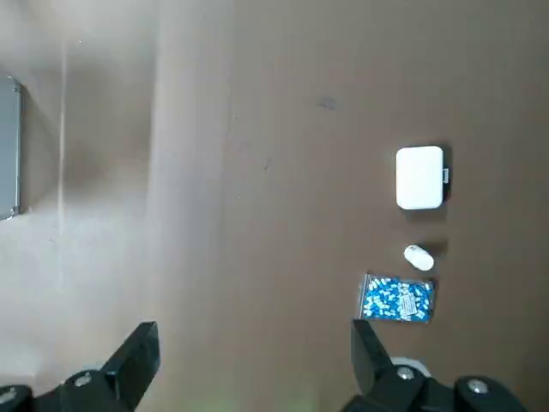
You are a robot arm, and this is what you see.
**Question:** Please estimate how far the point at (461, 33) lies from the point at (159, 178). Measure in inches. No need to be exact. Tell me briefly.
**Answer:** Roughly 23 in in a straight line.

**Question:** In the actual world, the point at (348, 336) is how far from the point at (515, 186) (inches)? No need to be exact. Tell me briefly.
**Answer:** ~17 in

**Question:** Checking: how far is the point at (454, 285) from my camera right now (inches)? No need to be exact. Tell me briefly.
**Answer:** It's 25 in away.

**Question:** Distance, the point at (203, 239) to the point at (454, 285) (inches)? No need to be exact. Tell me briefly.
**Answer:** approx 19 in

